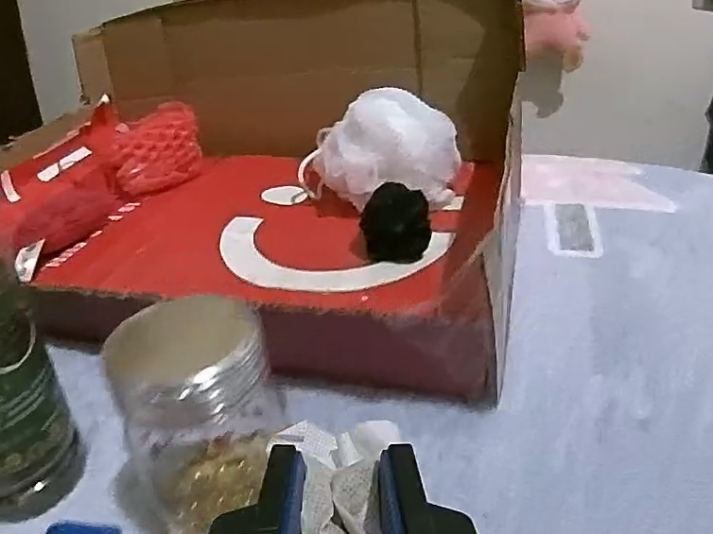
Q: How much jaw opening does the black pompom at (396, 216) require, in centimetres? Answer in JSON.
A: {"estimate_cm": 3.4}
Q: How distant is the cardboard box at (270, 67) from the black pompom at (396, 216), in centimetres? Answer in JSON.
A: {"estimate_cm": 20.9}
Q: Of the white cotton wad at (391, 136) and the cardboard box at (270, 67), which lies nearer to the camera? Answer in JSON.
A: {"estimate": "white cotton wad"}
